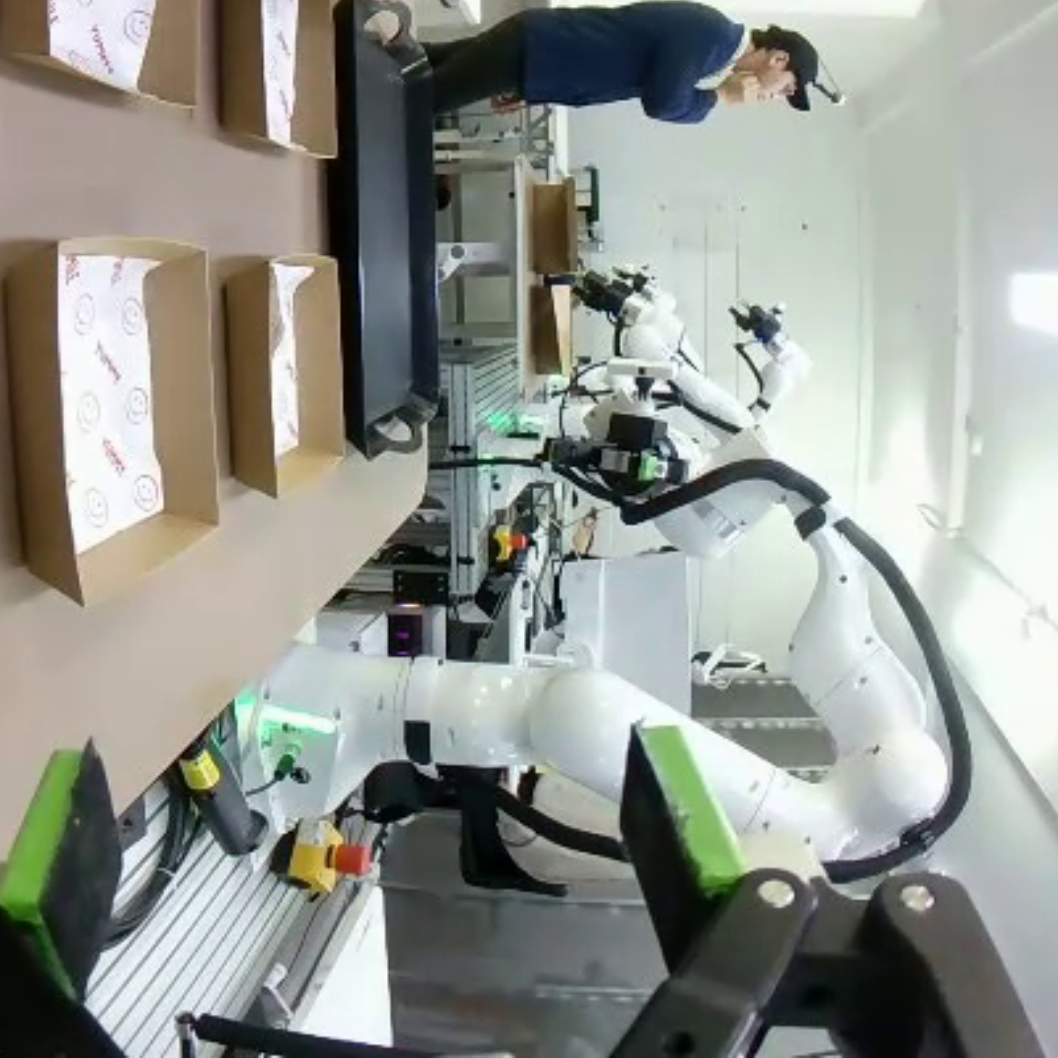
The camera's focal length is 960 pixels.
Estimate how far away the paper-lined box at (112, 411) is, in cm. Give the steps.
Physical size ≈ 15.7 cm
Edge pixels: (104, 237), (121, 588)
Size in pixels = √((121 − 104)² + (588 − 237)²) = 351 px
Distance from the camera = focal length × physical size ÷ size in pixels = 960 × 15.7 ÷ 351 = 42.9 cm
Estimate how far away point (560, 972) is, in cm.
356.9
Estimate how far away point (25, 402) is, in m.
0.361
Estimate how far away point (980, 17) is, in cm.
296.5
